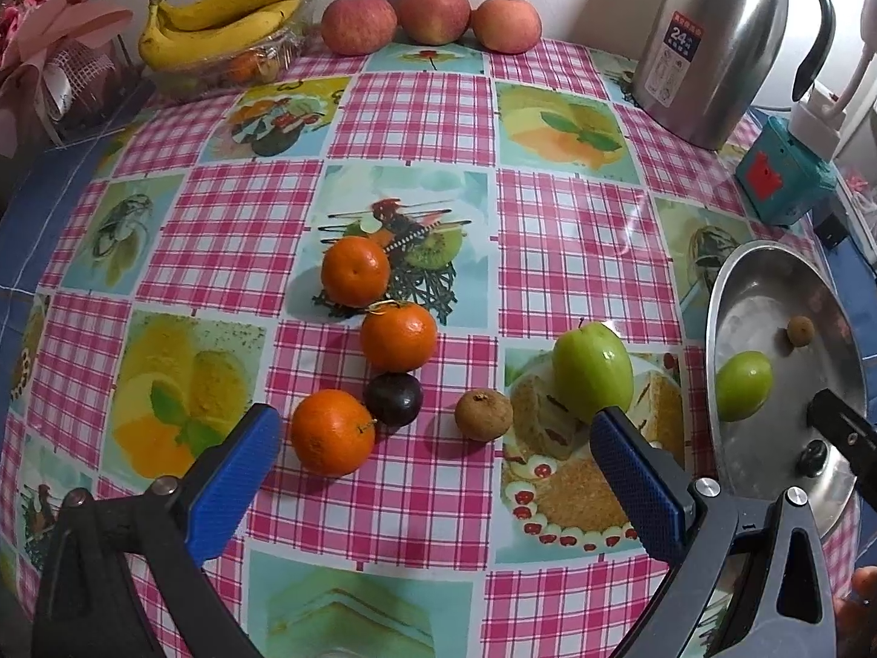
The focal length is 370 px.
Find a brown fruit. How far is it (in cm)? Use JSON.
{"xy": [485, 413], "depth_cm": 15.6}
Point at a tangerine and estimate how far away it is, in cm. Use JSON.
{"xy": [333, 432], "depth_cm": 13.9}
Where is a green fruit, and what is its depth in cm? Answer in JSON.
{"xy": [592, 364], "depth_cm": 15.4}
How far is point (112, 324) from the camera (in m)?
0.190
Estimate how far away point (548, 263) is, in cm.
21.4
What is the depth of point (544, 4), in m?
0.314
